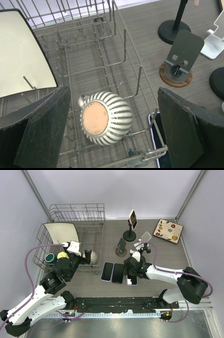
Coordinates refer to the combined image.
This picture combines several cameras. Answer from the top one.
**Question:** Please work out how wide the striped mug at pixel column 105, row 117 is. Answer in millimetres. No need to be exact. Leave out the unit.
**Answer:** 101

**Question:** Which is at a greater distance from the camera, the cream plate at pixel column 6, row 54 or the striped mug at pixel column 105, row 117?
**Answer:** cream plate

